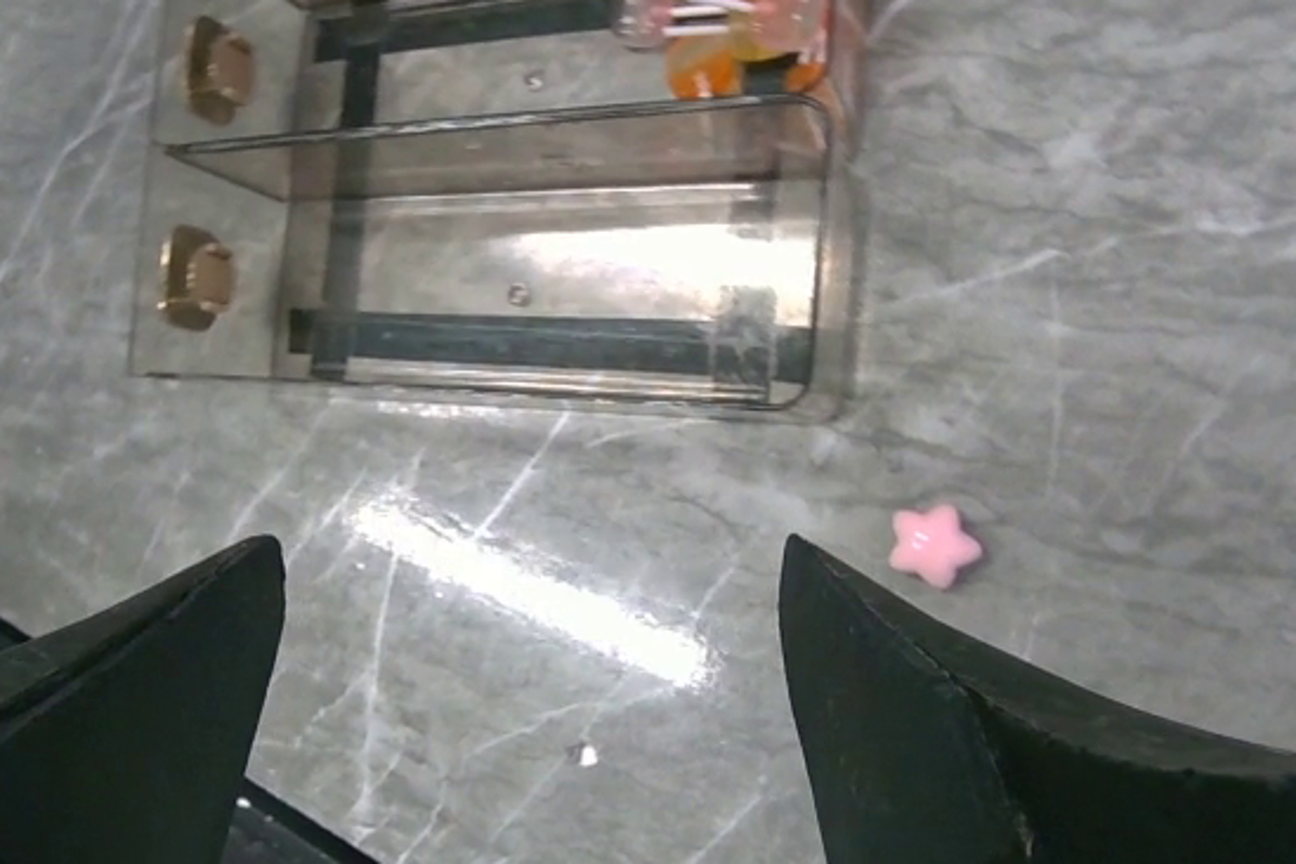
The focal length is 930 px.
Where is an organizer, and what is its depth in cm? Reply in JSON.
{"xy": [433, 178], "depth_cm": 33.1}
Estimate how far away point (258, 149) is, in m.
0.313
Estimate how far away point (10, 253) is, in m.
0.446
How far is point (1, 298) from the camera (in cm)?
44.7
